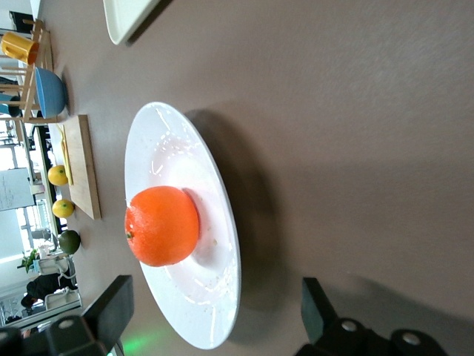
The Euclidean distance from the orange at (x=161, y=226) to the plate at (x=203, y=297) measures 75 millimetres.
In camera coordinates, the plate has a depth of 255 millimetres.
Measured across, the orange comes to 65 millimetres.
